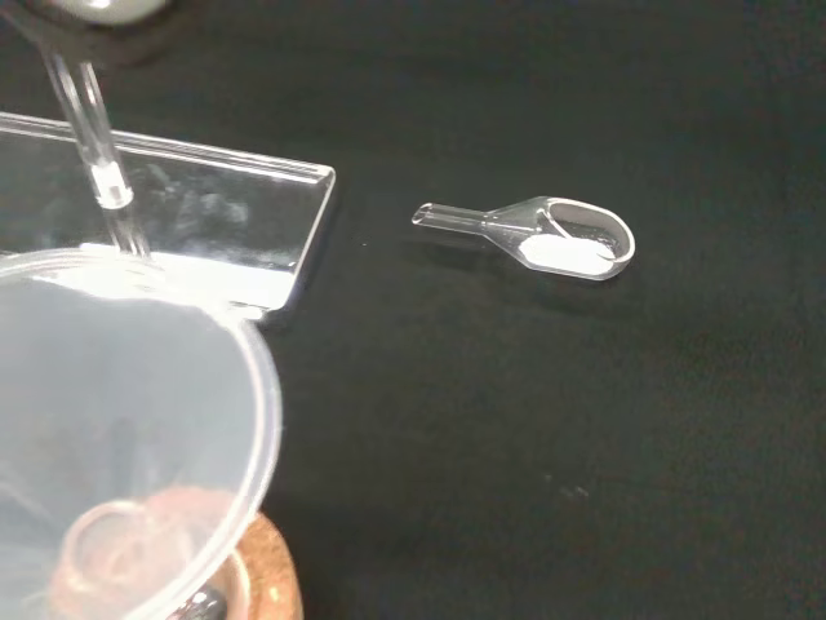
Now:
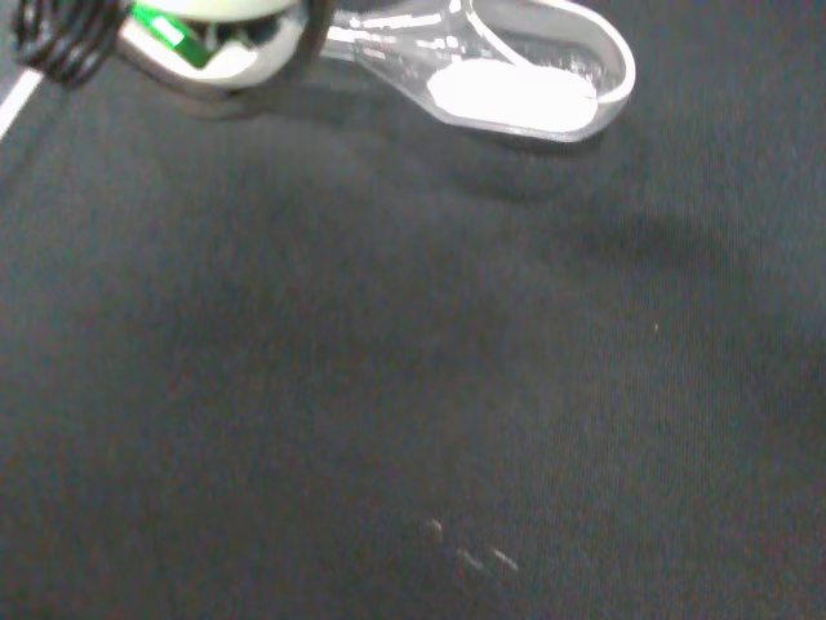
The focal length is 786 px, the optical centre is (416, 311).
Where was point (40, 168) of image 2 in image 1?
[312, 294]
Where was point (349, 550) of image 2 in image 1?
[506, 487]
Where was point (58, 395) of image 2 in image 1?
[348, 413]
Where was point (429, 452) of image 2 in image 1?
[540, 442]
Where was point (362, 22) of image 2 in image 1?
[484, 215]
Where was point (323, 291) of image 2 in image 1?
[475, 360]
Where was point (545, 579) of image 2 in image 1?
[603, 500]
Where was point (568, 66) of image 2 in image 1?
[597, 239]
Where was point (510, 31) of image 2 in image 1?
[564, 220]
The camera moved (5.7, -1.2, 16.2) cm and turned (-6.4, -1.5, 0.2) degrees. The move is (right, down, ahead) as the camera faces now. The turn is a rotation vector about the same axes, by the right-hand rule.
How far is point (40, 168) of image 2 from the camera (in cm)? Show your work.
Same point in image 1: (312, 294)
Lens distortion: small
Without the rotation = (312, 294) rotated by (6.4, 1.5, -0.2) degrees = (332, 206)
Disparity in x = 332 − 40 = 292 px
Pixels from centre = 332 − 416 = -84 px
Depth = (focal length × move right − pixels from centre × move ahead) / disparity = (786 × 5.7 − (-84) × 16.2) / 292 = (4480.2 − (-1360.8)) / 292 = 5841 / 292 = 20.0 cm
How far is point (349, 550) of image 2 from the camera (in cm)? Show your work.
Same point in image 1: (506, 487)
Lens distortion: small
Without the rotation = (506, 487) rotated by (6.4, 1.5, -0.2) degrees = (526, 397)
Disparity in x = 526 − 349 = 177 px
Pixels from centre = 526 − 416 = 110 px
Depth = (focal length × move right − pixels from centre × move ahead) / disparity = (786 × 5.7 − 110 × 16.2) / 177 = (4480.2 − 1782) / 177 = 2698.2 / 177 = 15.2 cm
